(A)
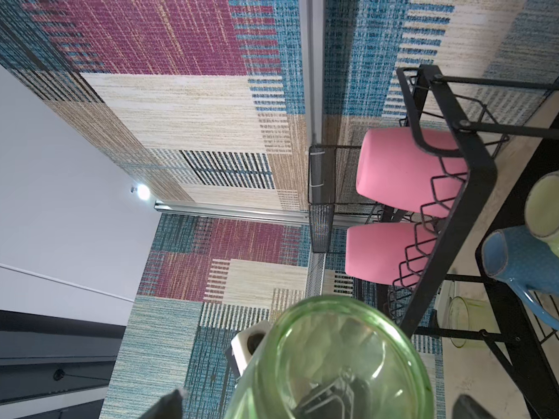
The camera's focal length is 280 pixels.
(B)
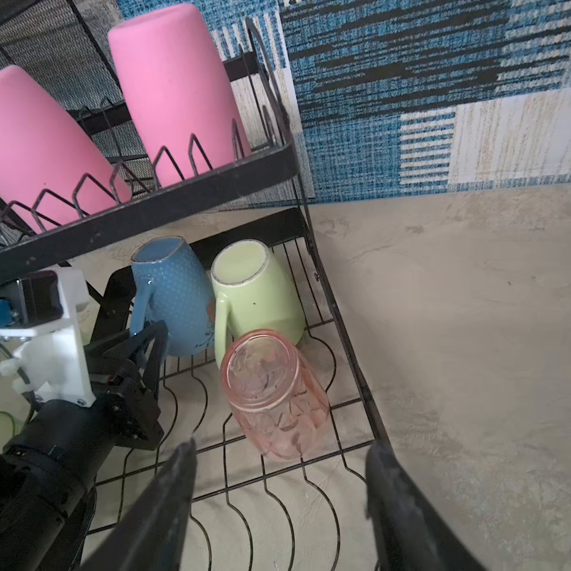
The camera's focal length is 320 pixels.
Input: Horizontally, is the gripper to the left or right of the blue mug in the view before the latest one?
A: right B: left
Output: B
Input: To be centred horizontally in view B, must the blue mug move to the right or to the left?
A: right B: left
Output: A
